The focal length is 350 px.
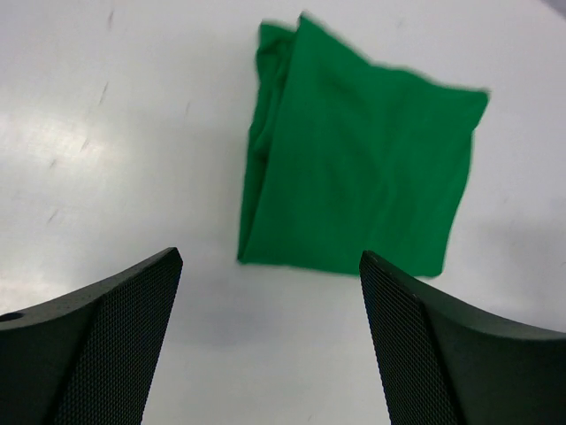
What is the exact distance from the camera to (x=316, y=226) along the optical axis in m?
0.342

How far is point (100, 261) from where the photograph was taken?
0.271 metres

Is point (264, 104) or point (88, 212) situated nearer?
point (88, 212)

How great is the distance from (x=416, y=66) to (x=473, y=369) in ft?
1.311

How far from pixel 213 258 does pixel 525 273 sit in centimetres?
45.2

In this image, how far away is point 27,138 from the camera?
0.247 metres

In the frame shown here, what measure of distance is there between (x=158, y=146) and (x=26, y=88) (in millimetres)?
97

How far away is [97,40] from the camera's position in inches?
10.31

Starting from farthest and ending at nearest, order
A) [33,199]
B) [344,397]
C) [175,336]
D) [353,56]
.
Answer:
1. [344,397]
2. [353,56]
3. [175,336]
4. [33,199]

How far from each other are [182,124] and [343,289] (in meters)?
0.226

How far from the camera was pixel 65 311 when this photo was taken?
0.265ft

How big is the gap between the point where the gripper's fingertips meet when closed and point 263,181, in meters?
0.173

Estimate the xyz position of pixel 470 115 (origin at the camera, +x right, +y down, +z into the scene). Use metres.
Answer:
(0.222, -0.117, 0.404)

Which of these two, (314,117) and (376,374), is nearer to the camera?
(314,117)

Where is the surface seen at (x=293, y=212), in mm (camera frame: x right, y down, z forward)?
(11, -3, 332)

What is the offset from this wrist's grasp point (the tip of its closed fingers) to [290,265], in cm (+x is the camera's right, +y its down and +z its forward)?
(1.4, 3.0, 18.2)

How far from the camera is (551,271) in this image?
1.695ft

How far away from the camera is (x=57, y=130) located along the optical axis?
10.01 inches

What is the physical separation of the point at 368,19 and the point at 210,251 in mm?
288

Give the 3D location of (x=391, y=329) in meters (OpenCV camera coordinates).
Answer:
(0.035, 0.036, 0.109)

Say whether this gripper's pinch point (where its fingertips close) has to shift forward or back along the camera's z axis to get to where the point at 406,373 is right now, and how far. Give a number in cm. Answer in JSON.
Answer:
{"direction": "back", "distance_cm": 5.3}

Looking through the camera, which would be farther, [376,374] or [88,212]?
[376,374]

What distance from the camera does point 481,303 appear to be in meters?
0.455

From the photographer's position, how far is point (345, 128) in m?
0.347

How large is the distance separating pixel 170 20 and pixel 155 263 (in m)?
0.242

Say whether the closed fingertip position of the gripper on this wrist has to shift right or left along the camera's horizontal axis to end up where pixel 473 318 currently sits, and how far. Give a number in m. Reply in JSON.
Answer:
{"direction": "right", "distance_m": 0.050}

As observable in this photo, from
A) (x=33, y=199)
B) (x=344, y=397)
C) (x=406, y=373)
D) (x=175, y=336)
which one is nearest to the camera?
(x=406, y=373)
